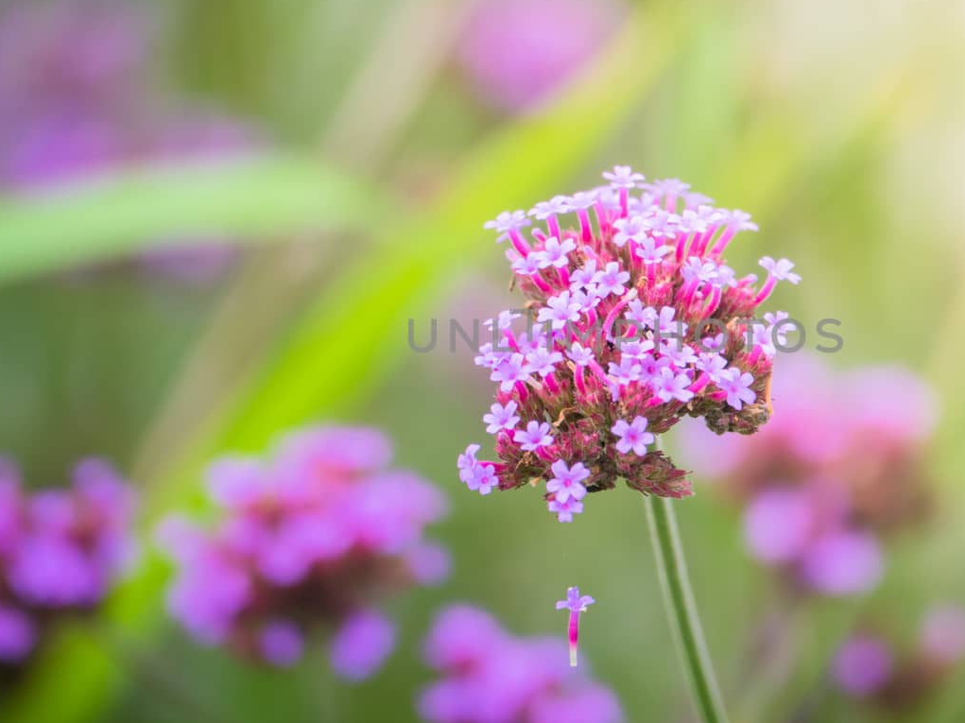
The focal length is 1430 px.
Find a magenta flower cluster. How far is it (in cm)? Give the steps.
Position in the image: (622, 340)
Edge pixels: (513, 488), (707, 197)
Size in the image = √((707 − 513)² + (488 − 197)²) = 350 px
Actual size ≈ 4.7 cm
Depth = focal length × actual size ÷ size in the image = 1430 × 4.7 ÷ 350 = 19.2 cm
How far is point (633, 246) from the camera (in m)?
0.198
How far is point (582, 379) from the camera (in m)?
0.192
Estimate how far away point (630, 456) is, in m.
0.187
